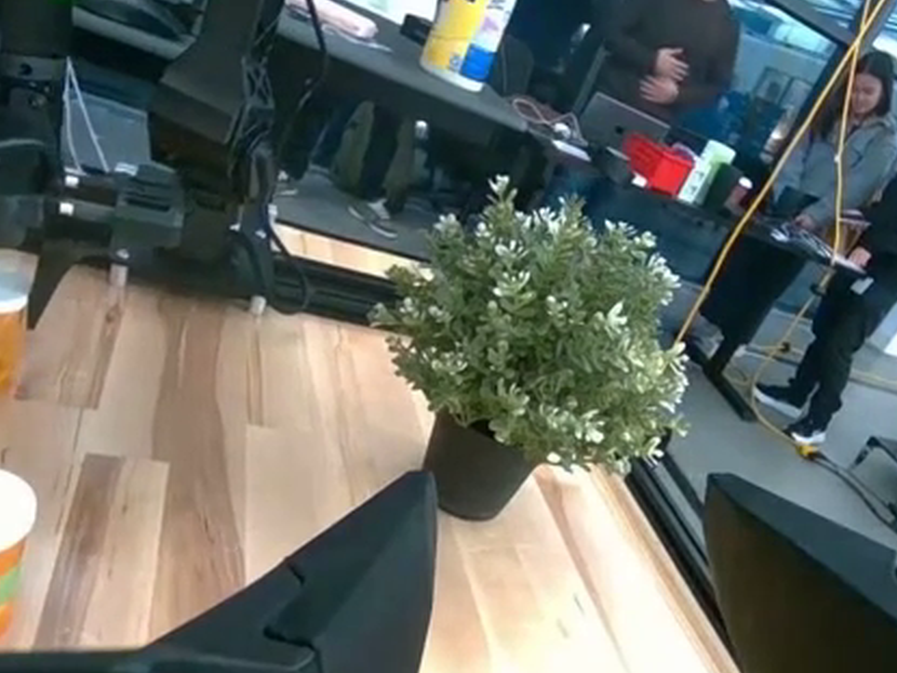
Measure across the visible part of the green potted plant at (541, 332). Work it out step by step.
Physical size ~ 17.0 cm
Endpoints: (407, 379), (675, 287)
Size in pixels = sqrt((675 - 407)**2 + (379 - 287)**2) = 283 px
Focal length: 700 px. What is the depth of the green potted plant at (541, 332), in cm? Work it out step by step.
Distance = focal length * physical size / size in pixels = 700 * 17.0 / 283 = 42.0 cm
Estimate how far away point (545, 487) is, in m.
0.561
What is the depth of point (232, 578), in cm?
37.0
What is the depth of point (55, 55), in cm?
32.7
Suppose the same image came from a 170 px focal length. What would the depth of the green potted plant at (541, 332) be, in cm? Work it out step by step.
Distance = focal length * physical size / size in pixels = 170 * 17.0 / 283 = 10.2 cm
